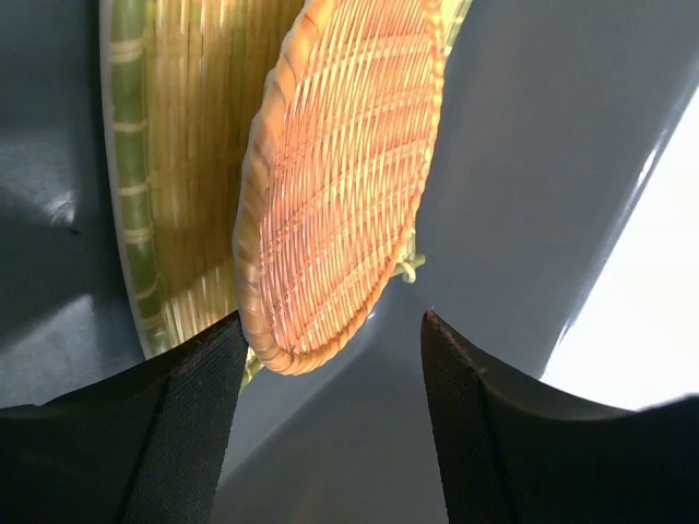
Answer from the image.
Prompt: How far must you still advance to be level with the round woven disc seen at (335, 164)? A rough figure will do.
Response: 0.07 metres.

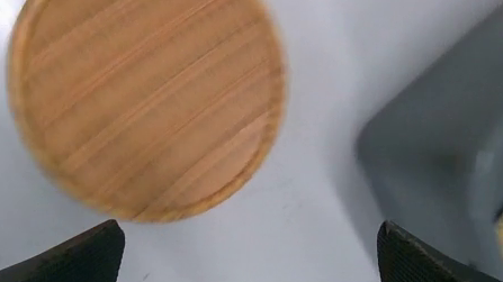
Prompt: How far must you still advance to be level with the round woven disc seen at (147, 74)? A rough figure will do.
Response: 0.15 metres.

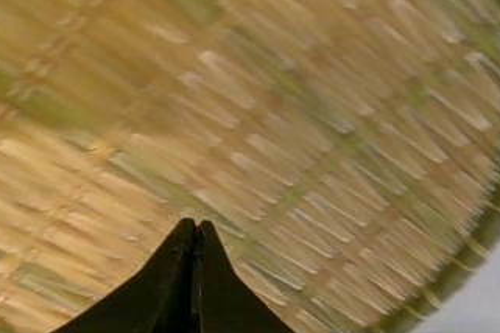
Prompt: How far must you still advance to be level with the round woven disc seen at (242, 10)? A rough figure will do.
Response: 0.04 metres.

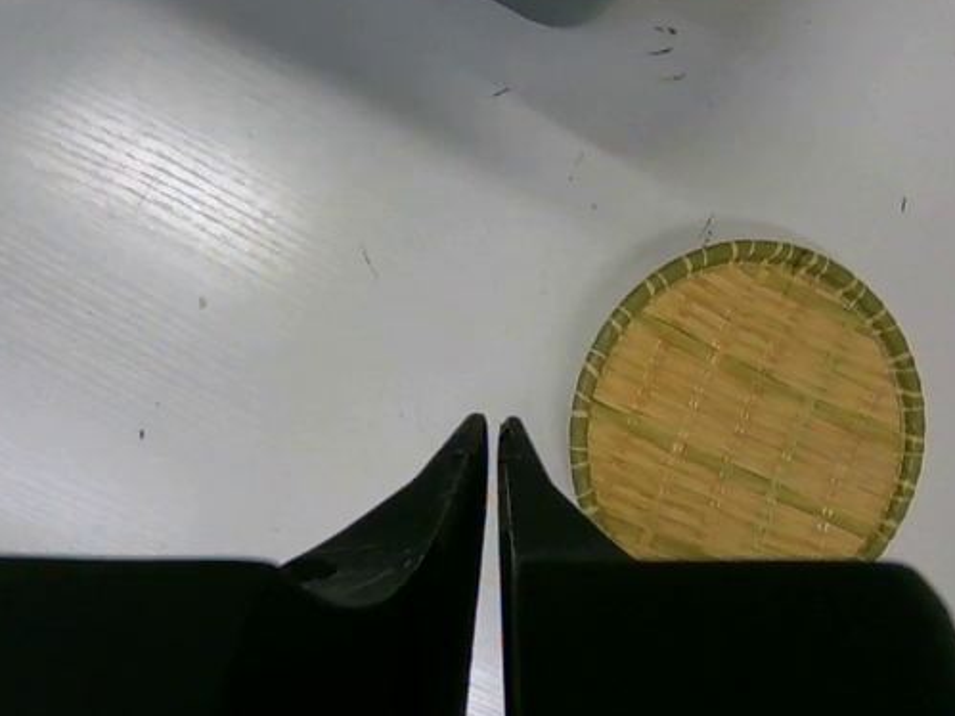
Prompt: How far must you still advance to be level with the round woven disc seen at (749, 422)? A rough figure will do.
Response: 0.12 metres.

